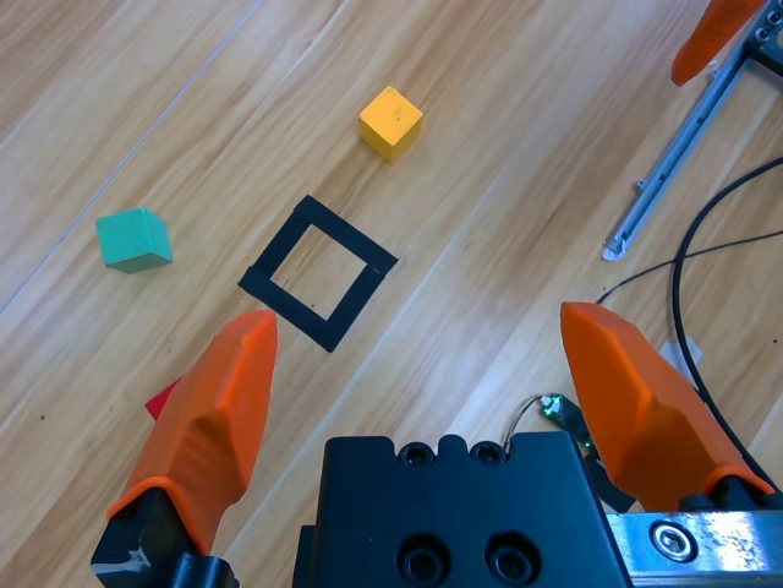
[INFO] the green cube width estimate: 5.4 cm
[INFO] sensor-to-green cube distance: 38.7 cm
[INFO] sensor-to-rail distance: 44.4 cm
